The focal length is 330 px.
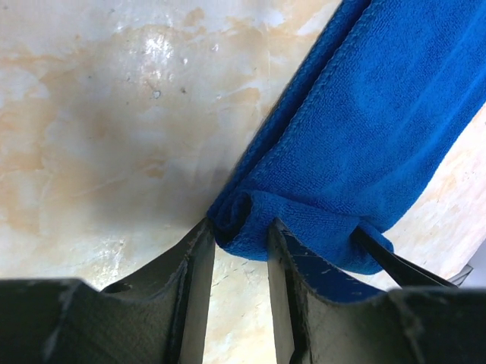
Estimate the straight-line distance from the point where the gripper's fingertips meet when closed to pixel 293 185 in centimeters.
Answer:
3.3

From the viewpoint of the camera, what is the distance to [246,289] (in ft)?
0.668

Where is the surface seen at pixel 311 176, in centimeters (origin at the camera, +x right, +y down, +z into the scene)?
(3.4, -0.3, 16.3)

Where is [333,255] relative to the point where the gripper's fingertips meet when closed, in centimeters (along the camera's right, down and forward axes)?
(5.8, 2.6, 5.3)

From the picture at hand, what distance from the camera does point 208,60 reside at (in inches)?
4.34

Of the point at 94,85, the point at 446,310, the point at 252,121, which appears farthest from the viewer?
the point at 252,121

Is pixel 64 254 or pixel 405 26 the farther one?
pixel 405 26

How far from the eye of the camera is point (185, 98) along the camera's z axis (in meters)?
0.112

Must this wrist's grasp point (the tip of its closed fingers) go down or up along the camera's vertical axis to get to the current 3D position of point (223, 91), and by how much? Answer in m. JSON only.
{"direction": "up", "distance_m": 0.052}

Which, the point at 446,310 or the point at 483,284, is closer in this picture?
the point at 446,310

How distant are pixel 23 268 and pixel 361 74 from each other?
156 millimetres

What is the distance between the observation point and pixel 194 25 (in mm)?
101

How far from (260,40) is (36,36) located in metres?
0.071

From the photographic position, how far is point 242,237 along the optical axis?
0.148m

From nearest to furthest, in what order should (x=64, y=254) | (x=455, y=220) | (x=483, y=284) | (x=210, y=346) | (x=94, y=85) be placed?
(x=94, y=85)
(x=64, y=254)
(x=210, y=346)
(x=455, y=220)
(x=483, y=284)

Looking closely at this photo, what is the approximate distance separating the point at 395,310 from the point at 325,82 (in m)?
0.120

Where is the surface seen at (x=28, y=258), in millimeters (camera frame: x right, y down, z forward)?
(-72, 26, 108)

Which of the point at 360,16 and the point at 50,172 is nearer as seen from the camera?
the point at 50,172

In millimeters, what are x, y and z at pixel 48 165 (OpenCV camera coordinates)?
(-59, -5, 97)

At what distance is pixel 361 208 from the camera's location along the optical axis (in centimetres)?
20.5

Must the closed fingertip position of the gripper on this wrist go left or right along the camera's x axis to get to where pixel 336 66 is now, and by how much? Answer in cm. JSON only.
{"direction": "right", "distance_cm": 4.2}

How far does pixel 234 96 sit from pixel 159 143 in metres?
0.033

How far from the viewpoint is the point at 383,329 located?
3.9cm

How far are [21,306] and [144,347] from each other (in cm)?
2.7

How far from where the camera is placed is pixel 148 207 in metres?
0.127

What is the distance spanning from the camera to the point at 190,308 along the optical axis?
8.2 cm

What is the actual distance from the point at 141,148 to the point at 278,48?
6.3 centimetres
